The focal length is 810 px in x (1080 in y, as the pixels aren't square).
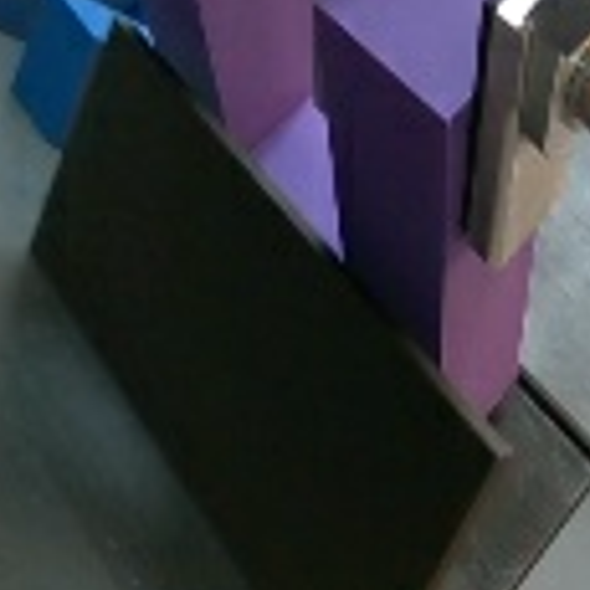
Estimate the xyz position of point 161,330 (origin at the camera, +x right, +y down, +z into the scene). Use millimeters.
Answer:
(-28, 6, 177)

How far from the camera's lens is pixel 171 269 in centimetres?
17.6

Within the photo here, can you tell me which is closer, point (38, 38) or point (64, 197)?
point (64, 197)

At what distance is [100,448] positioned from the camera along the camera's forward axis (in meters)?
0.165

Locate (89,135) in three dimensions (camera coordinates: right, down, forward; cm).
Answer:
(-4.7, -2.8, 19.4)

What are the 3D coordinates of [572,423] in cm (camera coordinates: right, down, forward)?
(12.6, 4.4, 35.3)

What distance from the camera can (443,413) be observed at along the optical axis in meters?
0.136

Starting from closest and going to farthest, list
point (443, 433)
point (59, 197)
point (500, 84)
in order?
point (500, 84)
point (443, 433)
point (59, 197)

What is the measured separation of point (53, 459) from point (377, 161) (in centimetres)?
7.3

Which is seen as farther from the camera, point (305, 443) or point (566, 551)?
point (566, 551)

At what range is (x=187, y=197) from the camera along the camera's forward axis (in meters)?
0.174

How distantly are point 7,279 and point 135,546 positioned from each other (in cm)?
6.6

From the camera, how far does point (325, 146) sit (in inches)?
7.91

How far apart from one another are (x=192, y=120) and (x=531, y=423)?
0.105 m

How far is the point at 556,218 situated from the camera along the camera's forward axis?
40.6 centimetres

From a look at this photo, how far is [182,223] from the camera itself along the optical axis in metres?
0.175

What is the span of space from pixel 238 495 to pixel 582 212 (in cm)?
29.9

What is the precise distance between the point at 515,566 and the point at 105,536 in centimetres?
10.0

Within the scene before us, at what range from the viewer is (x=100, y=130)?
0.191 m

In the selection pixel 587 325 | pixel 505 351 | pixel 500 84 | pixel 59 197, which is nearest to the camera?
pixel 500 84

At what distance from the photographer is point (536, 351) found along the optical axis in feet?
1.216

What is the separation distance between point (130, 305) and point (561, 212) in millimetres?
287

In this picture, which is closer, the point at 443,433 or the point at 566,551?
the point at 443,433
